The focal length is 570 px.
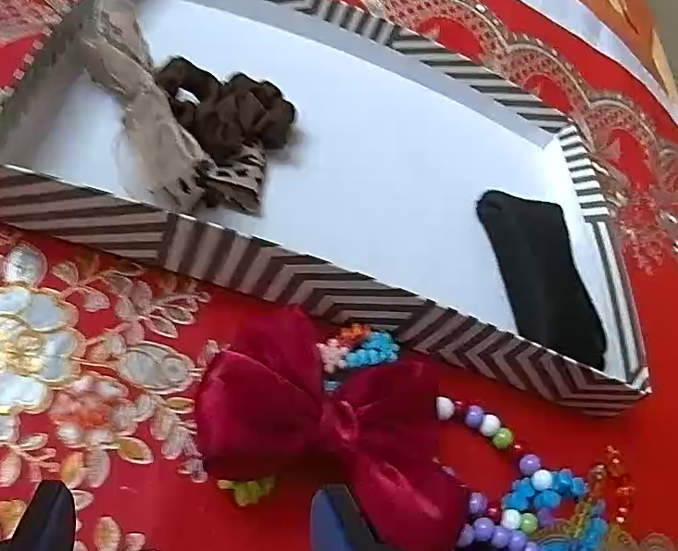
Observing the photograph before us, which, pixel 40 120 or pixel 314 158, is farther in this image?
pixel 314 158

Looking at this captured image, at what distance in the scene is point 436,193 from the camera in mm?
326

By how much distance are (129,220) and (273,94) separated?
12.6 centimetres

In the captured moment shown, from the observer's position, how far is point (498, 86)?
0.390 meters

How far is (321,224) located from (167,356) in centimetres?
10.4

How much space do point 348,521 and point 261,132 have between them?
21.0 centimetres

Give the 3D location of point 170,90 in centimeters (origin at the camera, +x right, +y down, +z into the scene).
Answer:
(-7.4, -8.9, 25.1)

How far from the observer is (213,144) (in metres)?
0.250

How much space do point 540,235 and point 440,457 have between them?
139 mm

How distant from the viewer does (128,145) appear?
21.9 cm

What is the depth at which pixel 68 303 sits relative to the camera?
19.8cm

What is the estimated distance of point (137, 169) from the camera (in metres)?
0.216

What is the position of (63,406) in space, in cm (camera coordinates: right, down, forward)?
(-9.4, 4.4, 17.6)

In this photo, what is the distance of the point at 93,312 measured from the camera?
0.658 feet

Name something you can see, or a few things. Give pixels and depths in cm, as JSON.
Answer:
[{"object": "black cushion", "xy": [541, 276], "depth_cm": 28.4}, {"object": "striped box", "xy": [254, 267], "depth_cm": 21.3}, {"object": "dark red bow", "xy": [328, 424], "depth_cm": 18.0}]

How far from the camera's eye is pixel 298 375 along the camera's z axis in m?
0.185

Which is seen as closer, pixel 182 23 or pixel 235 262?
pixel 235 262

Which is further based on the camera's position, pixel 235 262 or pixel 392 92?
pixel 392 92
